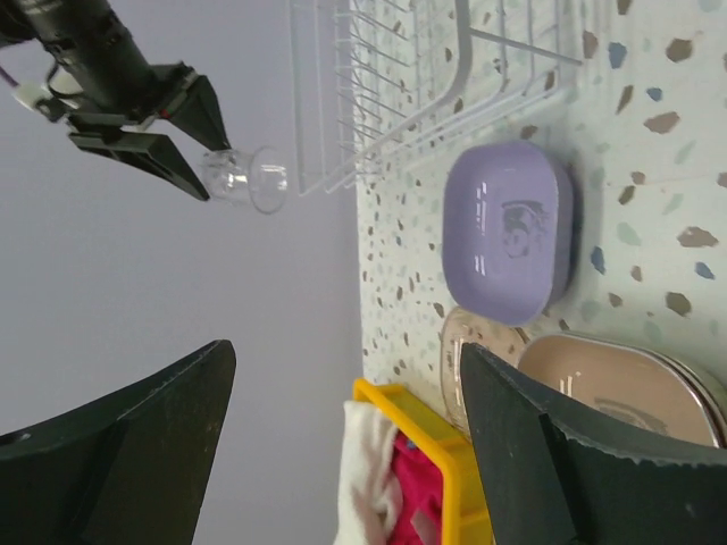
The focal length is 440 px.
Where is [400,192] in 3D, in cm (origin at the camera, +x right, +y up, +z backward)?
(3.9, 11.1, -58.6)

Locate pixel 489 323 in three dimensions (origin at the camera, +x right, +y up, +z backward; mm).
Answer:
(114, -45, -427)

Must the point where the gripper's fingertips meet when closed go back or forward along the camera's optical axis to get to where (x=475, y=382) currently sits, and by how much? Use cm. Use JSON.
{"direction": "back", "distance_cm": 2.1}

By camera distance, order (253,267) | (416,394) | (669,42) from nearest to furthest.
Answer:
(669,42)
(416,394)
(253,267)

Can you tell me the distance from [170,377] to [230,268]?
0.612 m

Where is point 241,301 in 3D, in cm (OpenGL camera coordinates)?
(-20.5, -4.0, -70.0)

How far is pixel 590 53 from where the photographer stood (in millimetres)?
305

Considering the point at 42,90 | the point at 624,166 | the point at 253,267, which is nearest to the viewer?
the point at 624,166

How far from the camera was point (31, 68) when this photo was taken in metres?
0.576

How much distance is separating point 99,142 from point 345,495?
438 millimetres

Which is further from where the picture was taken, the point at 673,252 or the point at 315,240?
the point at 315,240

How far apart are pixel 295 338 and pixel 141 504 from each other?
2.162 feet

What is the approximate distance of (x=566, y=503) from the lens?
71 millimetres

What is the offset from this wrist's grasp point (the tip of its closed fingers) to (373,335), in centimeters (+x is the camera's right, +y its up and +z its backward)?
(1.2, -7.0, -55.9)

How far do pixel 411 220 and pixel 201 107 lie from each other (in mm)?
276

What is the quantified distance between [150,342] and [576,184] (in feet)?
1.967

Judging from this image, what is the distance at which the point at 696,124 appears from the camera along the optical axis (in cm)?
24.4

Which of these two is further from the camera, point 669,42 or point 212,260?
point 212,260

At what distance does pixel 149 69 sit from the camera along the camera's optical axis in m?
0.363

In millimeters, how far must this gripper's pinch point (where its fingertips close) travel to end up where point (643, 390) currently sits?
215

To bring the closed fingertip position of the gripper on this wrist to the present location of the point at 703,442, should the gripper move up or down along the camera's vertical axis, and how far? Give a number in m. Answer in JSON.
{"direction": "down", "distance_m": 0.065}

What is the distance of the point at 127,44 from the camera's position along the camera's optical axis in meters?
0.341

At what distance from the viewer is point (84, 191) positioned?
1.997 feet

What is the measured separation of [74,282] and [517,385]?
671 millimetres

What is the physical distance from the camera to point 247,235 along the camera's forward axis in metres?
0.701

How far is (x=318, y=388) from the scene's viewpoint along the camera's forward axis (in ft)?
2.478

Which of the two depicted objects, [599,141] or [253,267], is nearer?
[599,141]
